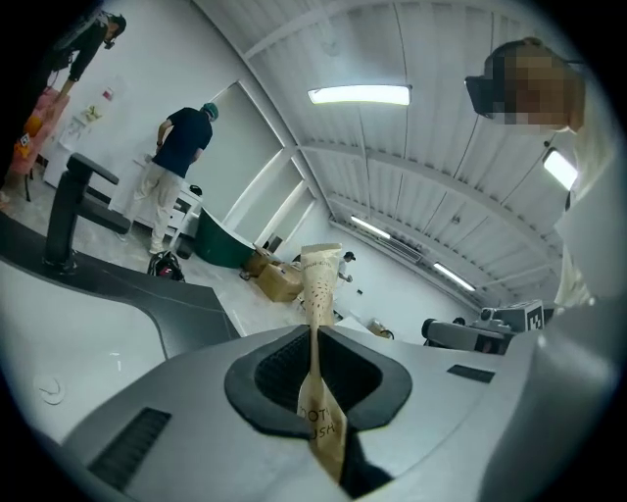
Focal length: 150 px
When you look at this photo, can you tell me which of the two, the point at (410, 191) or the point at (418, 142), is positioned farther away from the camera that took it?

point at (410, 191)

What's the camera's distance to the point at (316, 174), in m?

3.67

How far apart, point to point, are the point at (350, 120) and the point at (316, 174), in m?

1.93

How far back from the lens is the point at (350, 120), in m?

1.80

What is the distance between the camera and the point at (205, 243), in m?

2.02

